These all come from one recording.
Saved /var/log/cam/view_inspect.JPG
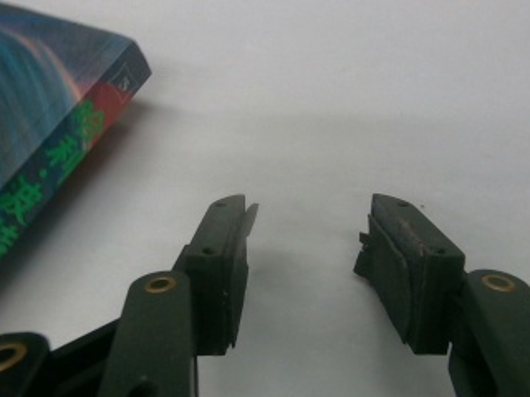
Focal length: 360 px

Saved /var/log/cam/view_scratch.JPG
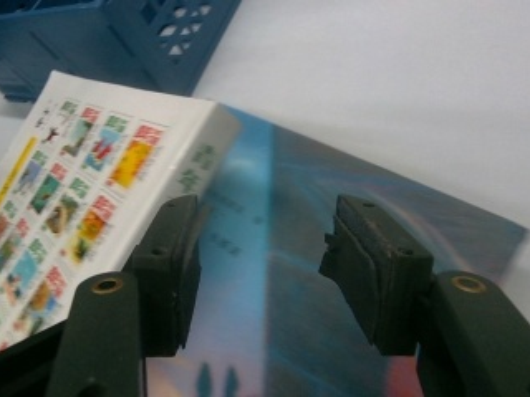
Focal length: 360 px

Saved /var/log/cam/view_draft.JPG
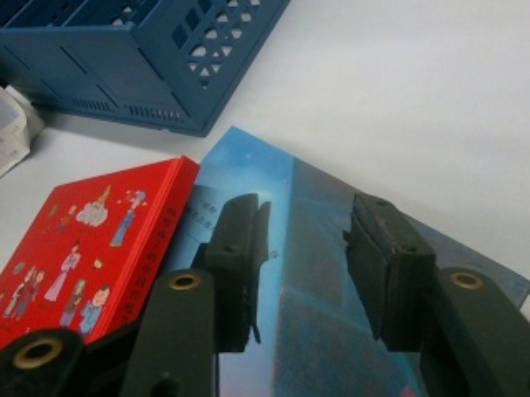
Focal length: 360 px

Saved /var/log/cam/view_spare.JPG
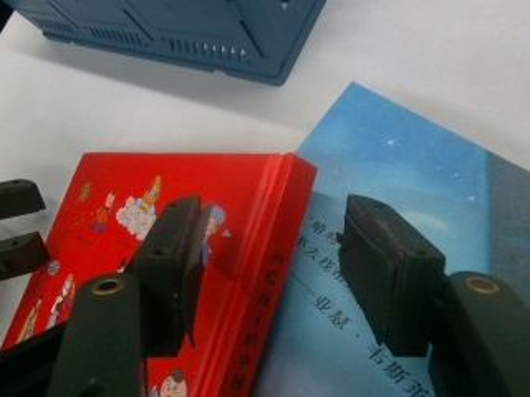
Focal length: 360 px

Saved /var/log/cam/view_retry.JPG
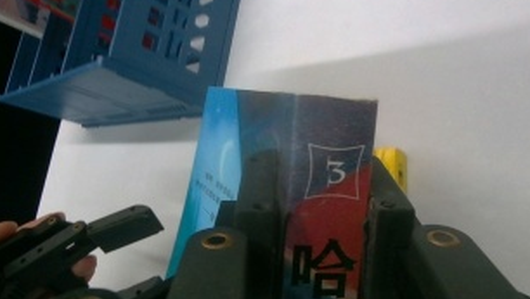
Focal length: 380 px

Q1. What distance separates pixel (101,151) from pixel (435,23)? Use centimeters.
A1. 35.7

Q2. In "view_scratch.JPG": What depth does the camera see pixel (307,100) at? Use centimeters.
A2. 23.9

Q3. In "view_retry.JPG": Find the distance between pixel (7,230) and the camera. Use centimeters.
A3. 24.0

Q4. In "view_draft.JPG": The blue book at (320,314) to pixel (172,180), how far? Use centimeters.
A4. 9.4

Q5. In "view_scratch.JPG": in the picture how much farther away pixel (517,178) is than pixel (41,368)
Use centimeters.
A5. 11.9

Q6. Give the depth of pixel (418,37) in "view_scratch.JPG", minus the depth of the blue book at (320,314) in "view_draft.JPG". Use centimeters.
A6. 8.5

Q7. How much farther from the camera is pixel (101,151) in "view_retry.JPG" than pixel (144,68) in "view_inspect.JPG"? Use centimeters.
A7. 28.0

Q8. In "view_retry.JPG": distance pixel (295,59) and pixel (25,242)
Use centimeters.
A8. 20.6

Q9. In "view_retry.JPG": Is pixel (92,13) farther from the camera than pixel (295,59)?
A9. yes

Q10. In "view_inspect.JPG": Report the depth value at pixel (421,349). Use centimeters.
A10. 7.1

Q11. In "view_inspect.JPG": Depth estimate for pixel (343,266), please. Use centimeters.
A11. 11.0

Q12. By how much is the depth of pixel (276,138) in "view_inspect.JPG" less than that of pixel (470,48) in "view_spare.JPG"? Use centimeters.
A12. 2.1

